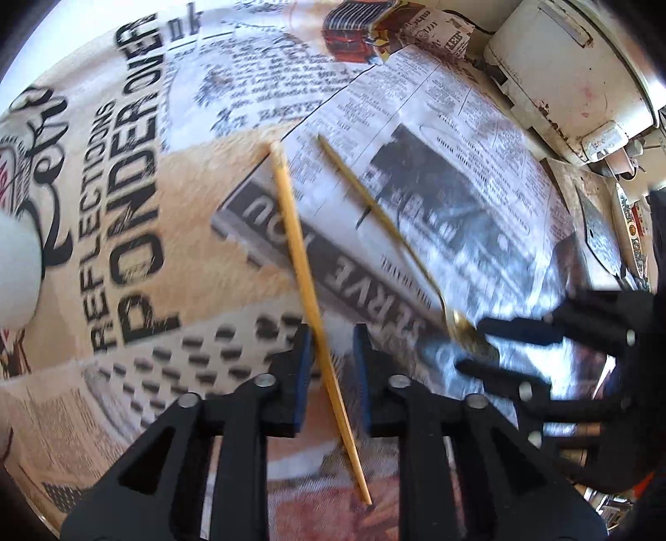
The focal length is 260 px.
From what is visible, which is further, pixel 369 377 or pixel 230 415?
pixel 369 377

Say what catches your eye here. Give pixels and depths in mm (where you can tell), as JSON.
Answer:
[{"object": "yellow chopstick", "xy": [300, 266], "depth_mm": 131}, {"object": "white appliance", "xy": [570, 63]}, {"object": "spoon", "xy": [387, 225], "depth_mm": 148}]

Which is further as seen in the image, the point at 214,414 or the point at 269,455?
the point at 269,455

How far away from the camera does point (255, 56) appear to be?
0.160 m

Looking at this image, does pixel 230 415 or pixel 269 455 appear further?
pixel 269 455

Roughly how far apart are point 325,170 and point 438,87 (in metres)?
0.177

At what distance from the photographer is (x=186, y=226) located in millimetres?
124

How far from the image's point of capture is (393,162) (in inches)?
6.26

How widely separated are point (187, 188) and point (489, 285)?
209 millimetres

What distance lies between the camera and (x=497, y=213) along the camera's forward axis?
0.573 feet

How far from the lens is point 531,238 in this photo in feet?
0.594

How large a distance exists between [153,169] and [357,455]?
0.214 meters

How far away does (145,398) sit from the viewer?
0.327 ft

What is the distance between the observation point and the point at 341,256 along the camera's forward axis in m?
0.139

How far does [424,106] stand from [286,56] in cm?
13.1

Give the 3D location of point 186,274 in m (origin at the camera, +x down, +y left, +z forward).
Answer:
(0.003, 0.078, 0.120)

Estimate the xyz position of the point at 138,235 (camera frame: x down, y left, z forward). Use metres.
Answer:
(-0.019, 0.113, 0.116)

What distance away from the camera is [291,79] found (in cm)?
15.9
